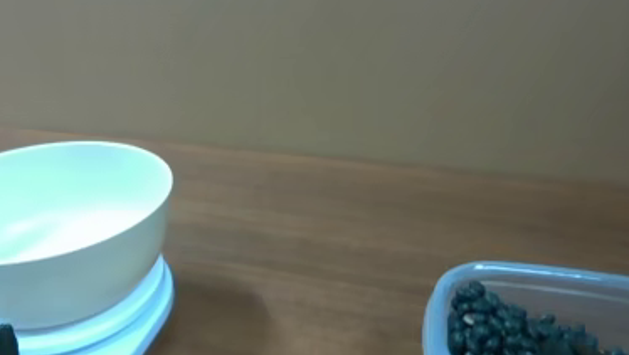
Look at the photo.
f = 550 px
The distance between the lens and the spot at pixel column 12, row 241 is 38.2 centimetres.
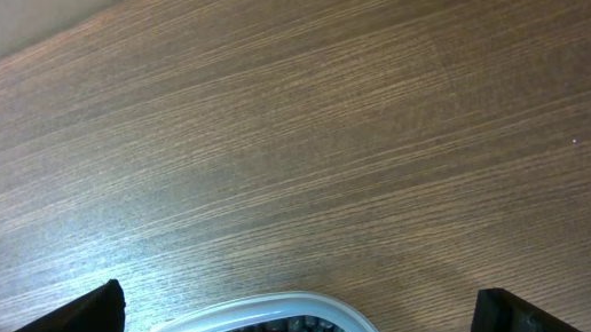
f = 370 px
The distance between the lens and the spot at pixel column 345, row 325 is 17.3 centimetres.
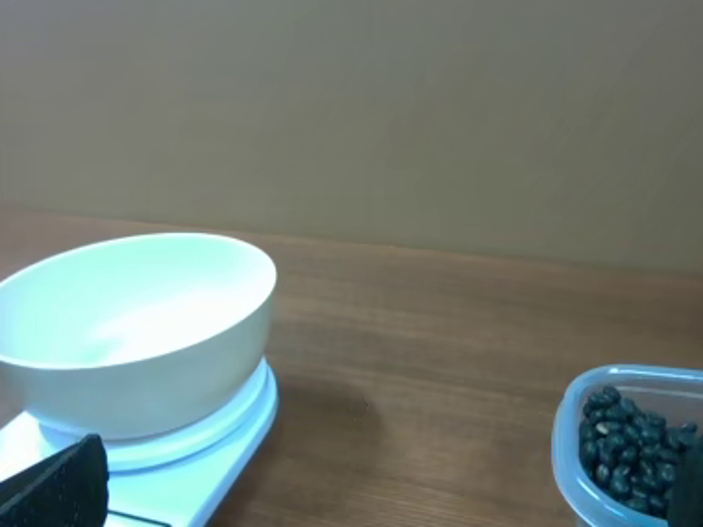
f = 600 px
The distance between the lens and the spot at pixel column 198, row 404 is 32.5 centimetres.
